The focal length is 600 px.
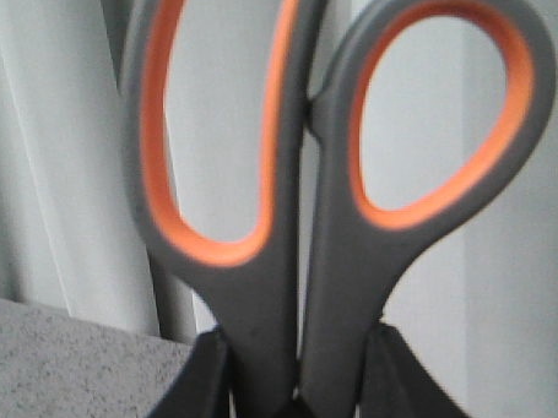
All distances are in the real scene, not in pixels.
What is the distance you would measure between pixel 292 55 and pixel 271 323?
0.164ft

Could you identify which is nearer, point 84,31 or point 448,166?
point 448,166

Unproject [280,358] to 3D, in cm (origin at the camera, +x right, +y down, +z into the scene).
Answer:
(0.0, 2.8, 11.3)

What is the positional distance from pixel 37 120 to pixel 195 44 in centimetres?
12.9

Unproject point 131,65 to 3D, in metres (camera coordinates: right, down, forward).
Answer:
(-0.027, -0.026, 0.112)

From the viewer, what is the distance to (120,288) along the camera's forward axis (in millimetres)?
445

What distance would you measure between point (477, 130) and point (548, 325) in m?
0.12

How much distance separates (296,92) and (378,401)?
0.186 ft

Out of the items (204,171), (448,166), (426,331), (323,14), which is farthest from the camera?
(204,171)

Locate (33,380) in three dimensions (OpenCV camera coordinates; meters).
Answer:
(-0.161, 0.113, 0.403)

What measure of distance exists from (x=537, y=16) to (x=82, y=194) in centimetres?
35.6

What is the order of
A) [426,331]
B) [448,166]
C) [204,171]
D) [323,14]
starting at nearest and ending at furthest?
[323,14] < [448,166] < [426,331] < [204,171]

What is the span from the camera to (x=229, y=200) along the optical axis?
385mm

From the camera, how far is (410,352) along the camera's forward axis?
9.9 centimetres

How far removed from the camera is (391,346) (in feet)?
0.33

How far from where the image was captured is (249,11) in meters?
0.33

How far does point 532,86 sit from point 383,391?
0.06 metres

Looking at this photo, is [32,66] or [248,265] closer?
[248,265]

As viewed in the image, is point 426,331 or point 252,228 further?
point 252,228

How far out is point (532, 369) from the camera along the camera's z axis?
1.106 feet

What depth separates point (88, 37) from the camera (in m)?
0.38

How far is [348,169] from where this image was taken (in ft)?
0.37

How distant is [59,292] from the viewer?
50.0 cm
